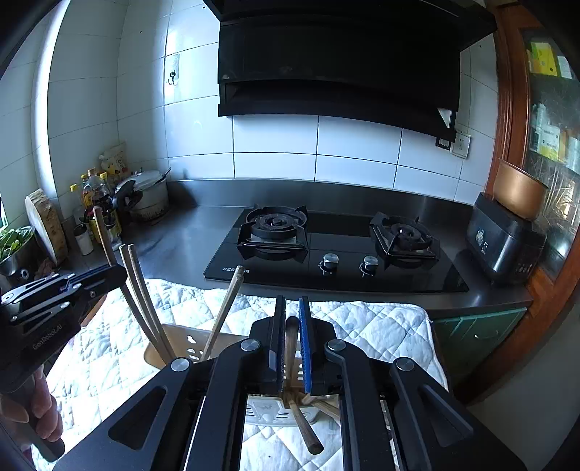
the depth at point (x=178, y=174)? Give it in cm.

88.6 centimeters

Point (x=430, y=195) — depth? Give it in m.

0.804 meters

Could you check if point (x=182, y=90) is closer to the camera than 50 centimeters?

no

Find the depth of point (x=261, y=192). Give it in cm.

87.8 centimeters

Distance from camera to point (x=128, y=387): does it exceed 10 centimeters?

yes

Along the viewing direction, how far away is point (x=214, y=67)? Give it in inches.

24.7 inches

